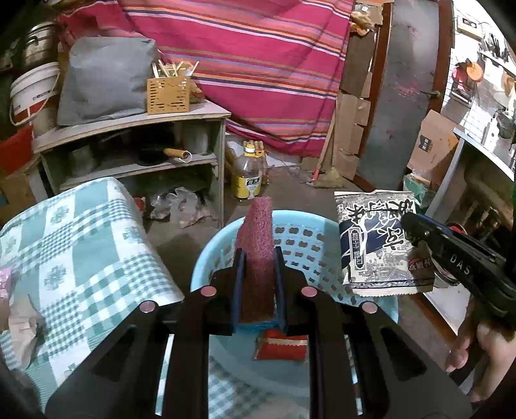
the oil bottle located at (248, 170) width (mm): 160
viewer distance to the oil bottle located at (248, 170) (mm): 1045
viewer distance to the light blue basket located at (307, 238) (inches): 12
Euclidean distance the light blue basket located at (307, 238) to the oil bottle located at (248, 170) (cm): 78
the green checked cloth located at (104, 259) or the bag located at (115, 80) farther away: bag
